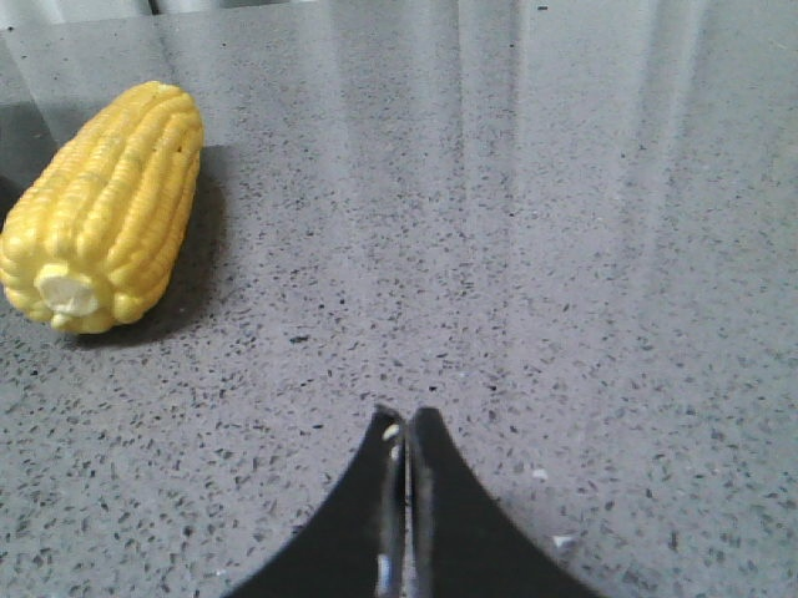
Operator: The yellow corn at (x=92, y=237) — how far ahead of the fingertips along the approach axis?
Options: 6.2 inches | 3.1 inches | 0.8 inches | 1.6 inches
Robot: 3.1 inches
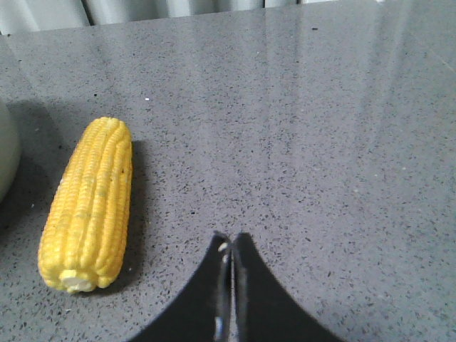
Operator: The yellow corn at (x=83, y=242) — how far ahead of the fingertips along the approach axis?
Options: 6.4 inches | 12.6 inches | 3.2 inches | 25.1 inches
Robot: 3.2 inches
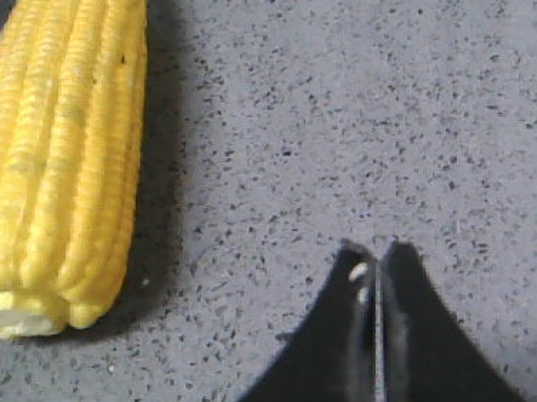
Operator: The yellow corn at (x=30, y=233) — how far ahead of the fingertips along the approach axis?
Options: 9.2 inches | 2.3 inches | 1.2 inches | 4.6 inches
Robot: 2.3 inches
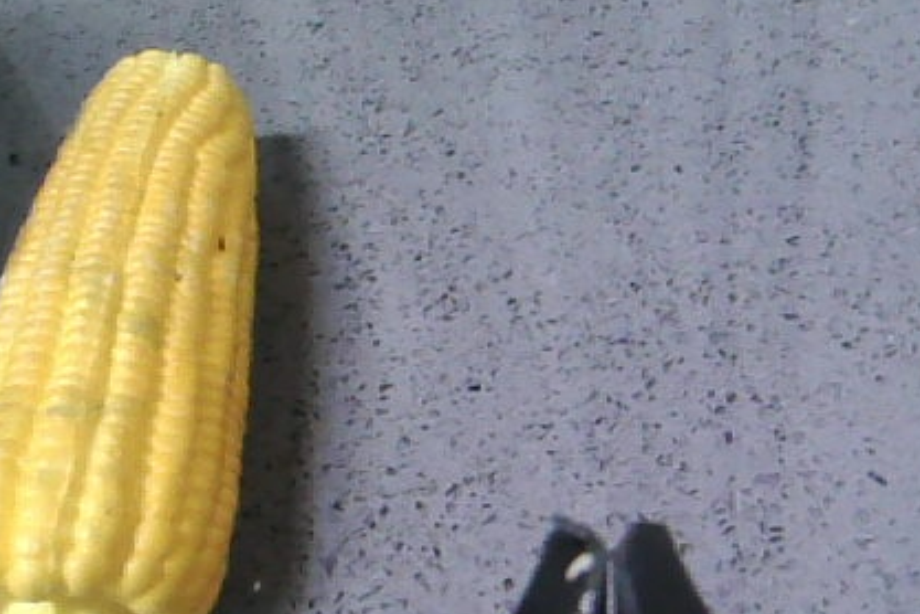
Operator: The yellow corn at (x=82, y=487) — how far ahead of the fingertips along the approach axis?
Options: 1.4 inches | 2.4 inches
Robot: 2.4 inches
